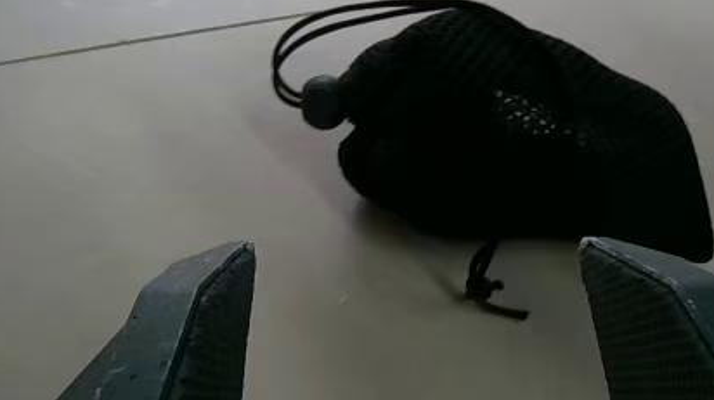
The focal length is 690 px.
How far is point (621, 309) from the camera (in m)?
0.09
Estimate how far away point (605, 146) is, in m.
0.21
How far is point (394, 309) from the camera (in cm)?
19.3
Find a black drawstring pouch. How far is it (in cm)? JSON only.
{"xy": [496, 134], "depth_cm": 19.6}
